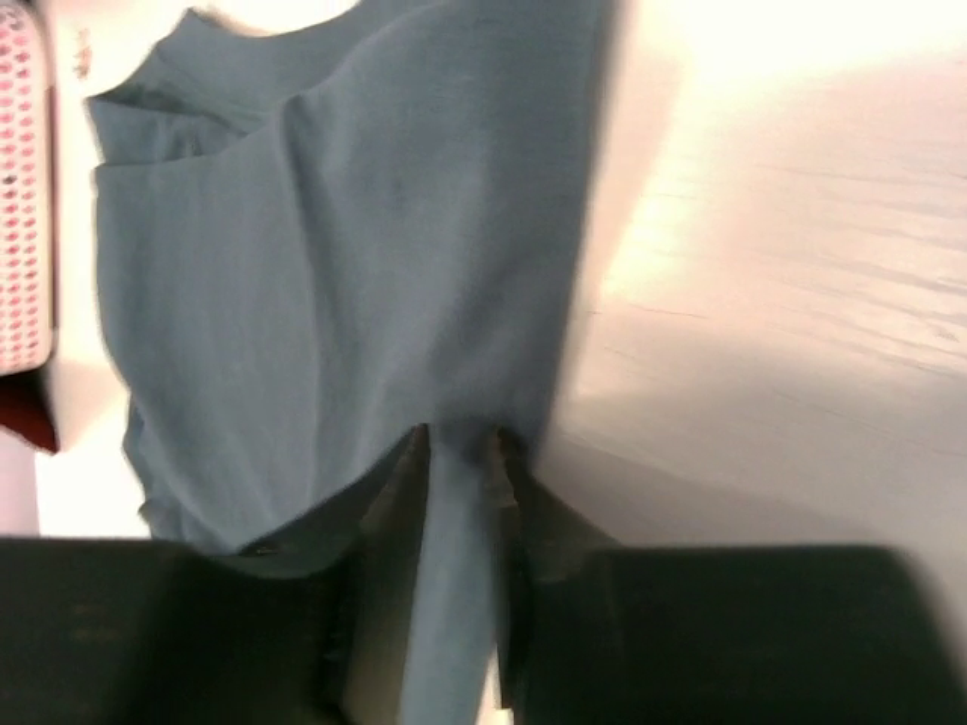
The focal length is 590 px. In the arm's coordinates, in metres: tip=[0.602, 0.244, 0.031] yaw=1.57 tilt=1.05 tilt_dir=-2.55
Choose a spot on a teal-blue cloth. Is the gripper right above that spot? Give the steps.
Teal-blue cloth: at (343, 203)
Where the gripper would land: (462, 436)
Gap right in the picture ≈ -0.049 m
Gap up in the picture ≈ 0.064 m
Picture right, in the arm's axes = (cos(yaw), sin(yaw)) = (cos(1.57), sin(1.57)) = (0.001, 1.000)
Picture up, in the arm's axes = (-sin(yaw), cos(yaw)) = (-1.000, 0.001)
Move = gap right × picture right + gap up × picture up = -0.049 × (0.001, 1.000) + 0.064 × (-1.000, 0.001) = (-0.064, -0.049) m
Goal = tip + move = (0.602, 0.244) + (-0.064, -0.049) = (0.538, 0.195) m
Distance to move = √((-0.064)² + (-0.049)²) = 0.081 m
Lined up (within 0.02 m)? 0.081 ≥ 0.02, so no
